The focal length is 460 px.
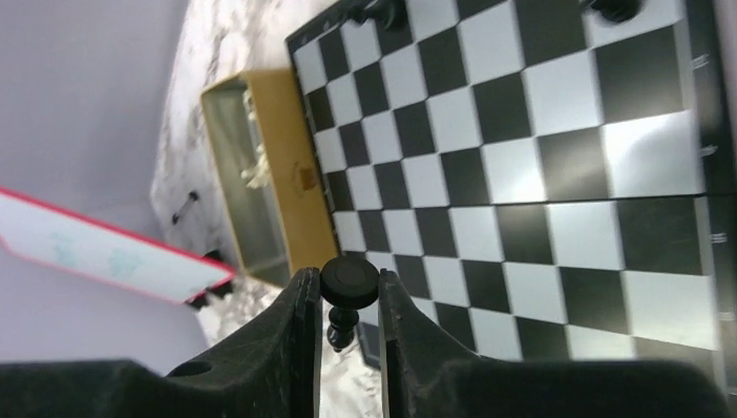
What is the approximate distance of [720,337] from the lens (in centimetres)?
17.7

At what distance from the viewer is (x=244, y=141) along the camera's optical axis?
47.1cm

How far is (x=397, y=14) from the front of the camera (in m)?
0.26

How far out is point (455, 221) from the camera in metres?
0.27

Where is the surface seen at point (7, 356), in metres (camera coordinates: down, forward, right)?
(0.254, 0.768, -0.621)

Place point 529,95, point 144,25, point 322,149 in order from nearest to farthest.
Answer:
point 529,95
point 322,149
point 144,25

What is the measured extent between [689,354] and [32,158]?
816mm

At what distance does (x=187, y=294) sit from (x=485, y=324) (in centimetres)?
61.9

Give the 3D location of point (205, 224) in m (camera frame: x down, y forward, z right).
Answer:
(0.024, 0.699, -0.251)

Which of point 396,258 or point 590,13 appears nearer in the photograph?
point 590,13

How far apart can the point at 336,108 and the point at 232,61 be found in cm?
20.8

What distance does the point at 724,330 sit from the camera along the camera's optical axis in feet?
0.57

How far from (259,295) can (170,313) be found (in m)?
0.42

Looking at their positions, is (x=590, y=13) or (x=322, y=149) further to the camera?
(x=322, y=149)

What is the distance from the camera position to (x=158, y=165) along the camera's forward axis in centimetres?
83.2

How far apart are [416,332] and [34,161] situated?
2.603ft

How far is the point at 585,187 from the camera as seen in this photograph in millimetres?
204

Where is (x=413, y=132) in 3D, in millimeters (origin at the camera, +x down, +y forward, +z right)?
(-46, 278, 27)

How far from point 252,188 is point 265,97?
0.14 meters

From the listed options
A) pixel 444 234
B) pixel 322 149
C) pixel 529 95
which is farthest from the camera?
pixel 322 149

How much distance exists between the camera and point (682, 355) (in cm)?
19.0

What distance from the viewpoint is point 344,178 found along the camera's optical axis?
34.8 centimetres

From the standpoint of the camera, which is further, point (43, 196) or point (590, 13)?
point (43, 196)
